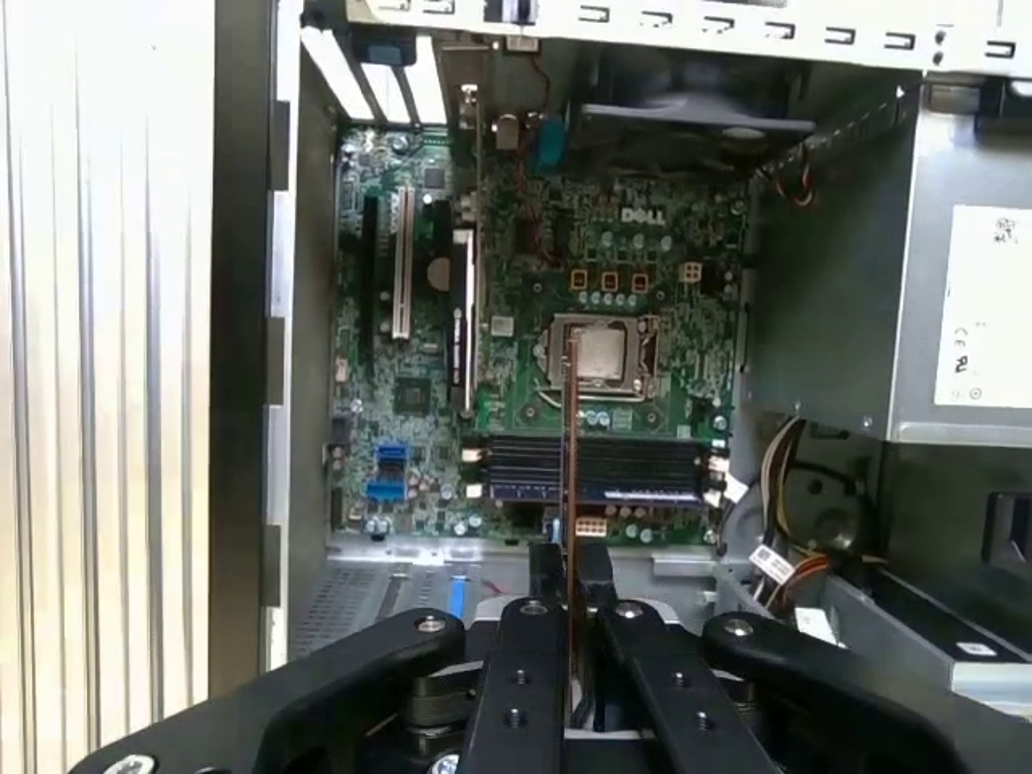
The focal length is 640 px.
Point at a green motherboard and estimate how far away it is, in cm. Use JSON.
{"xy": [624, 262], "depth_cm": 38.5}
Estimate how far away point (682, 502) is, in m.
0.375
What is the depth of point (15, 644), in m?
0.403
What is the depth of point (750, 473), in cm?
40.8
